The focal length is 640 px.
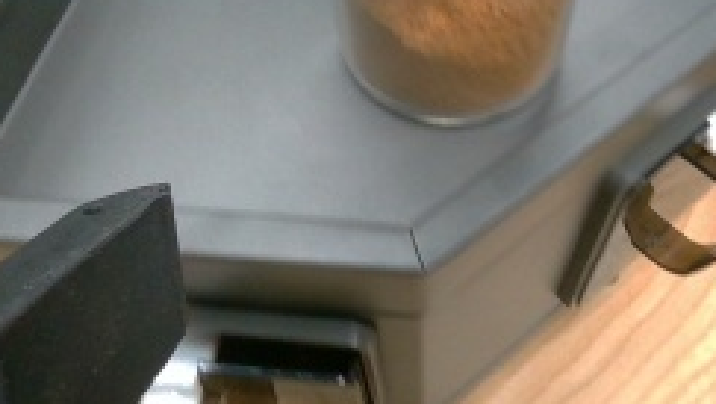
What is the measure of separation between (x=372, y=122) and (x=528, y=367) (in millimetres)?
119

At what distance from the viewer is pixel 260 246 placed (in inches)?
5.13

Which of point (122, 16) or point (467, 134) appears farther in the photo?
point (122, 16)

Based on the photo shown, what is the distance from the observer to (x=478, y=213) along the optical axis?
0.13 meters

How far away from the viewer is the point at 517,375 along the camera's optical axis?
0.787 ft

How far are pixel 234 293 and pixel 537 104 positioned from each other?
9.8 centimetres

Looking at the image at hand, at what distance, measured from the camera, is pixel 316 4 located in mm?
209

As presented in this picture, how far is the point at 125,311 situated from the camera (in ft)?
0.26

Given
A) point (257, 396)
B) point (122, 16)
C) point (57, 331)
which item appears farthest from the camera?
point (122, 16)

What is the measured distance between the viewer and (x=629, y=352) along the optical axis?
0.791ft

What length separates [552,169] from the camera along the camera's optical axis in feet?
0.43

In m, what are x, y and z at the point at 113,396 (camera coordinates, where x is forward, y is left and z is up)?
(0.078, 0.028, -0.022)

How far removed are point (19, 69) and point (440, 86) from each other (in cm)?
13.5

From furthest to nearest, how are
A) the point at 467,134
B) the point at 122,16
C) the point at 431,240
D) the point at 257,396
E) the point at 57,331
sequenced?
the point at 122,16
the point at 467,134
the point at 257,396
the point at 431,240
the point at 57,331

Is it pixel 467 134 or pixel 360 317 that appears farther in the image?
pixel 467 134

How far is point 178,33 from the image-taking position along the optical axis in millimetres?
212

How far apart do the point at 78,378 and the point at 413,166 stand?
0.12 m

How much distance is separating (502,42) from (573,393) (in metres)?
0.14

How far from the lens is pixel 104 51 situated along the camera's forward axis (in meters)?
0.21

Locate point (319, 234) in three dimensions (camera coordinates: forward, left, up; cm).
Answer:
(13.0, 0.7, -0.6)

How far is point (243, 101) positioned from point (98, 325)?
0.422 ft

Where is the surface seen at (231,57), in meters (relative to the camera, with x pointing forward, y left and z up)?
(0.204, 0.039, 0.046)

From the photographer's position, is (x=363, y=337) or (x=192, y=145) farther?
(x=192, y=145)
